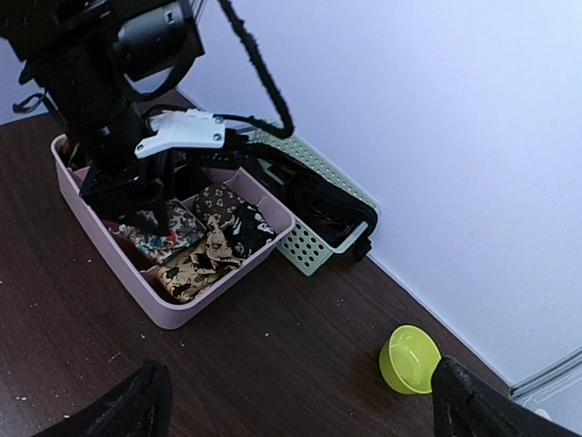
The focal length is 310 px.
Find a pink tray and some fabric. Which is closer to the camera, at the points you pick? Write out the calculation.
Pink tray: at (166, 314), depth ≈ 29.0 cm
Fabric: at (247, 231), depth ≈ 39.5 cm
Depths: 29.0 < 39.5
Closer to the camera: pink tray
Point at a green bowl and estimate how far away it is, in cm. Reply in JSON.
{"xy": [409, 355], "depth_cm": 44.2}
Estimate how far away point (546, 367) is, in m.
0.480
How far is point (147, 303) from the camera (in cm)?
29.9
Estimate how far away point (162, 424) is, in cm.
8.1
